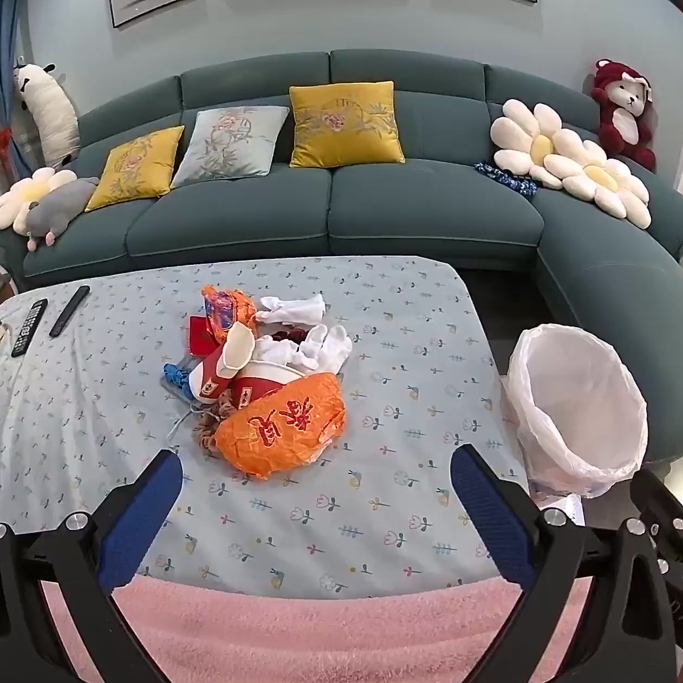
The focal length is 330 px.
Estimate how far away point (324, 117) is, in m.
1.05
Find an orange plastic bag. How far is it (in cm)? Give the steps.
Position in the image: (284, 431)
Edge pixels: (228, 461), (342, 399)
Span in the image = sqrt((342 - 228)^2 + (461 - 399)^2) = 130 px
Real span ≈ 14.2 cm
Distance from the camera = focal length * real span / span in the image = 330 * 14.2 / 130 = 36.0 cm
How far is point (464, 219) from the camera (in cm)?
86.5
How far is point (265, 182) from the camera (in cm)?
104.5
